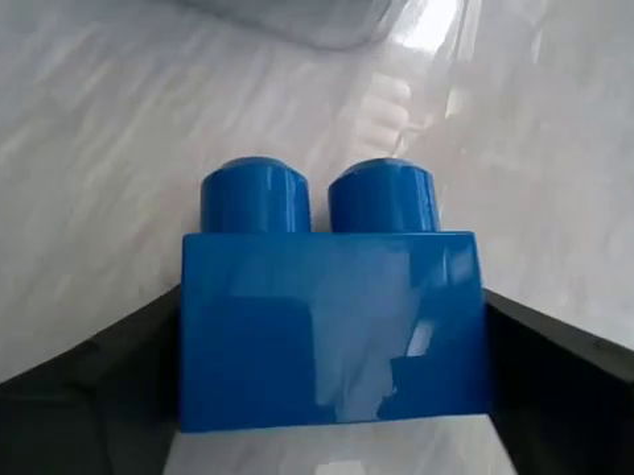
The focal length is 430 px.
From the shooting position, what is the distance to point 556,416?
0.07 m

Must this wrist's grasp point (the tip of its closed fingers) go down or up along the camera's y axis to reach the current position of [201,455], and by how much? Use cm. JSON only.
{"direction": "down", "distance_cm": 3.5}

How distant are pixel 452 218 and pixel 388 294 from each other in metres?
0.06

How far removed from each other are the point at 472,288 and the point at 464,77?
3.63 inches

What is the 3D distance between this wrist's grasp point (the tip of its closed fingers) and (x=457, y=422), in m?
0.05

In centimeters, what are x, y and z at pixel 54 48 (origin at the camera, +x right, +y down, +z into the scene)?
(-7.9, -5.7, 12.3)

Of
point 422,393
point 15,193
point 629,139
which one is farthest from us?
point 629,139

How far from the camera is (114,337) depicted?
7.3cm

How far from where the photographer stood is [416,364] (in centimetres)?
8.5

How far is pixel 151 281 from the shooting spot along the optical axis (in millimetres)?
111

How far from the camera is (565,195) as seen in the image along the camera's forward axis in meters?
0.15

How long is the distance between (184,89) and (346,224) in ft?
0.23

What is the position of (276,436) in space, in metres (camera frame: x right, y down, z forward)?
(-0.010, 0.051, 0.108)

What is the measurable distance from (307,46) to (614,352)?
120mm

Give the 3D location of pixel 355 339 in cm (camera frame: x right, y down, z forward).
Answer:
(0.7, 2.0, 8.4)

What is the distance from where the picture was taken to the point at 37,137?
0.12 metres

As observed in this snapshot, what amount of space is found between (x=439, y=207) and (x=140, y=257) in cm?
9.0

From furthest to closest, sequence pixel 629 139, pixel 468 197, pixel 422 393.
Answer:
pixel 629 139, pixel 468 197, pixel 422 393

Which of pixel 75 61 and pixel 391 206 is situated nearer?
pixel 391 206

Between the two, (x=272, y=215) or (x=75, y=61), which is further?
(x=75, y=61)

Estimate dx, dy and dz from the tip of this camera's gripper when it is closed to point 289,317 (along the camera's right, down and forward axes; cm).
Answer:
(-0.7, -0.4, -2.7)

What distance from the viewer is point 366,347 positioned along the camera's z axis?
8.4 cm

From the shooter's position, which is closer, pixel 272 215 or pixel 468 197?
pixel 272 215

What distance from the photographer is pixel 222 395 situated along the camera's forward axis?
0.254ft

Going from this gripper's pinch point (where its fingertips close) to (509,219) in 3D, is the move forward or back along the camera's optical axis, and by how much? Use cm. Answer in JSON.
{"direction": "forward", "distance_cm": 3.1}

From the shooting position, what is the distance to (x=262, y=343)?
3.18 inches

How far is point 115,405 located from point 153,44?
112mm
